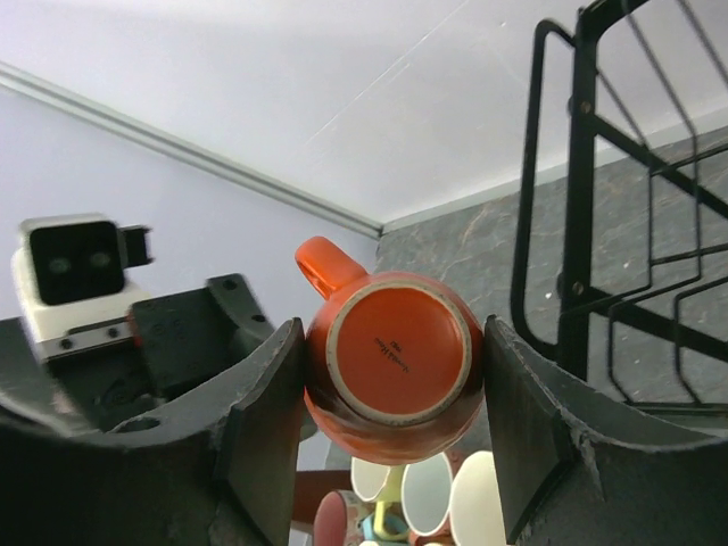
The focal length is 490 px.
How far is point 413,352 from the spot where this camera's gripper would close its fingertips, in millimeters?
23

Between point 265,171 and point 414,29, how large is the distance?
51.4 centimetres

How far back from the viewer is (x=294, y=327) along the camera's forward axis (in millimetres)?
134

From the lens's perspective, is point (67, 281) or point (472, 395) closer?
point (472, 395)

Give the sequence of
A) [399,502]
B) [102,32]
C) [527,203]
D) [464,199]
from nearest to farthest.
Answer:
[527,203], [399,502], [102,32], [464,199]

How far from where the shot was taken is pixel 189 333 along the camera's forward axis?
0.848ft

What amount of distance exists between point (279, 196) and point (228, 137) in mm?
162

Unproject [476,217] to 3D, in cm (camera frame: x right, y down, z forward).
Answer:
(16.6, -8.1, 71.3)

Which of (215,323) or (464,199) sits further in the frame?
(464,199)

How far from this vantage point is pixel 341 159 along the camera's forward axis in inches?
31.13

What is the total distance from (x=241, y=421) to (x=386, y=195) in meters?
0.814

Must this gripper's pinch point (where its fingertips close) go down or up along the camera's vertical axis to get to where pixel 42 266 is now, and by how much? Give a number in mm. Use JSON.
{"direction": "up", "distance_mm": 20}

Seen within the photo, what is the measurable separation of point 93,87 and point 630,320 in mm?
846

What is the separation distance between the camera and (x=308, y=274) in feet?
0.540

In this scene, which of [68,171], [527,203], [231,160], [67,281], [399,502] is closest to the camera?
[527,203]

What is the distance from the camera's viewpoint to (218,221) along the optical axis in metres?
0.916

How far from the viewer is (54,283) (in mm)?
255

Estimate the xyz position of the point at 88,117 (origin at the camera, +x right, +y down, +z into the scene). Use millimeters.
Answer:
(-442, -251, 827)

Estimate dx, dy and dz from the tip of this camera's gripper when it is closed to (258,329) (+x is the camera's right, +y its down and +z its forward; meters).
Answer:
(-0.063, 0.011, 0.102)

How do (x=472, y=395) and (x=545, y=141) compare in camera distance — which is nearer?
(x=472, y=395)

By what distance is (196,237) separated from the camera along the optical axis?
0.897 metres

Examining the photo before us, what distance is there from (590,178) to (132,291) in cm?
24.6

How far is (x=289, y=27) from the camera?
20.49 inches

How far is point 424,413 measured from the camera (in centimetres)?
12.2

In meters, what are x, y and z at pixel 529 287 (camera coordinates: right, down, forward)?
(0.197, 0.017, 0.569)

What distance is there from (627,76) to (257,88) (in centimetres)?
44.4

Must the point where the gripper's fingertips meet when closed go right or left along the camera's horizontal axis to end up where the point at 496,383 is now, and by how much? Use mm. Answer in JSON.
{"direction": "right", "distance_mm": 23}
